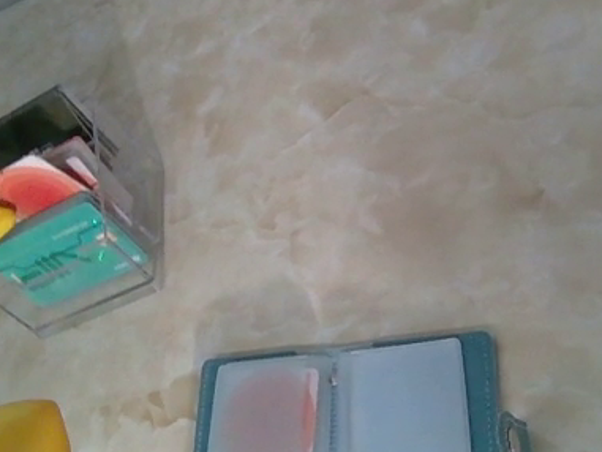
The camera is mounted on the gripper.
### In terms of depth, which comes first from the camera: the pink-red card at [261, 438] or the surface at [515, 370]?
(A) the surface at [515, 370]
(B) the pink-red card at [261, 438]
(A)

